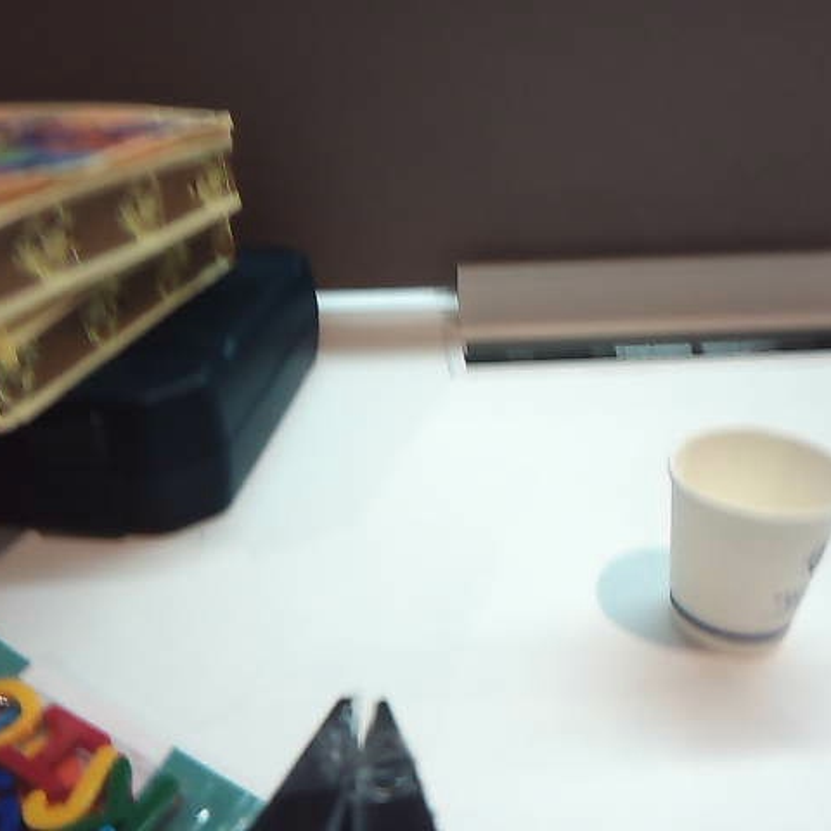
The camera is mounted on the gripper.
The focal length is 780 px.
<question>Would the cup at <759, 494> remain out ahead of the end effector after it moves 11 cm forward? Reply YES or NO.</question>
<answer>YES.</answer>
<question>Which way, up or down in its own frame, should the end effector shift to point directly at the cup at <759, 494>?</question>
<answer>Move down.</answer>
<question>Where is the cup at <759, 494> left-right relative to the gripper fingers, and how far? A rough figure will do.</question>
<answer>Should be 16 cm to the right.</answer>
